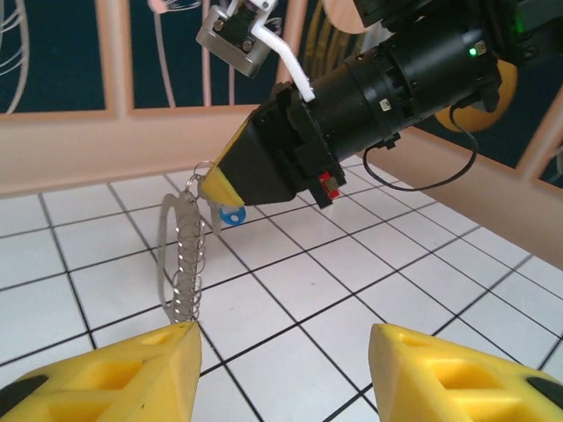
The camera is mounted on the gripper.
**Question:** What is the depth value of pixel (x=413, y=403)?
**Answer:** roughly 6.6 centimeters

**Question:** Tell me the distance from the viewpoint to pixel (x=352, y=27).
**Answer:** roughly 80.9 centimeters

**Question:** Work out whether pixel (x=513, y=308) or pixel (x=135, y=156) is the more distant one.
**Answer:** pixel (x=135, y=156)

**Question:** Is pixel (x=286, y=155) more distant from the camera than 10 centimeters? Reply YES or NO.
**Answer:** YES

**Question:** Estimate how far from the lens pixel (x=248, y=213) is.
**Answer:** roughly 59.0 centimeters

